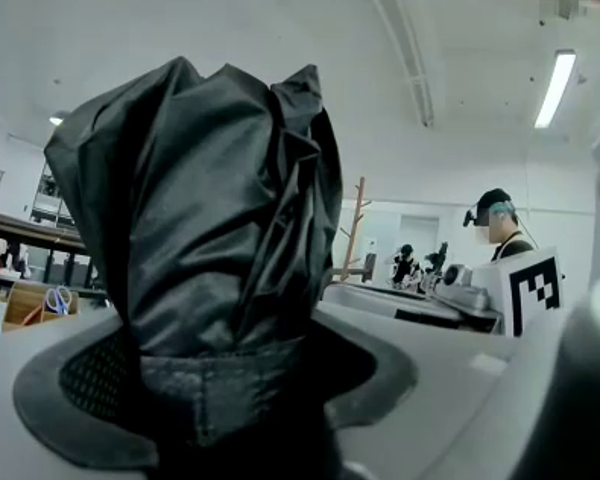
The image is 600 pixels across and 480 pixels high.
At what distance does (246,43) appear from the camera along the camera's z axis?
231.7 cm

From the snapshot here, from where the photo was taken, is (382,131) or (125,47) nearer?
(125,47)

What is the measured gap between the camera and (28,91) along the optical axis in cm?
191.9

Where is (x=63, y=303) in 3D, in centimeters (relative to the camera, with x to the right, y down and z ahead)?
(-59.9, 21.3, 40.3)

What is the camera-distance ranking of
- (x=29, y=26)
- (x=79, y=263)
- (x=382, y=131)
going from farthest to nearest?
(x=79, y=263)
(x=382, y=131)
(x=29, y=26)

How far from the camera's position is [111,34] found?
1.639 meters

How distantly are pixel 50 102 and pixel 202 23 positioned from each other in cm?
474.0

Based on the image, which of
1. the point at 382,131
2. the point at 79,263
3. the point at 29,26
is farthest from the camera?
the point at 79,263

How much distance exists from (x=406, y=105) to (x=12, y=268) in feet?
35.449

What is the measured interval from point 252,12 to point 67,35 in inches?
116.18

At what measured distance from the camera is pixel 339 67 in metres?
2.742

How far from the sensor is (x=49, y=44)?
4.186ft

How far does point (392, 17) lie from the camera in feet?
5.813

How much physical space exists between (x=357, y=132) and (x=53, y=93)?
266.96 inches

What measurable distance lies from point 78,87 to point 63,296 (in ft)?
17.512

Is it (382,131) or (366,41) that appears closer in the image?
(366,41)

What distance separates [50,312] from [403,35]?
345.5 centimetres

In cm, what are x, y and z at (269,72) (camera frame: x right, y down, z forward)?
(-30.3, -251.9, 290.9)

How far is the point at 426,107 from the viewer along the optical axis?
324.3cm

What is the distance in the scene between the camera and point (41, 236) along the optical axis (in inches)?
17.66

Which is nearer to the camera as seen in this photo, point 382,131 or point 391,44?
point 391,44

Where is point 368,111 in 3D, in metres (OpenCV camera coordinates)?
(1.307, -2.133, 3.731)

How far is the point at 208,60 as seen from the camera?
256.8 cm
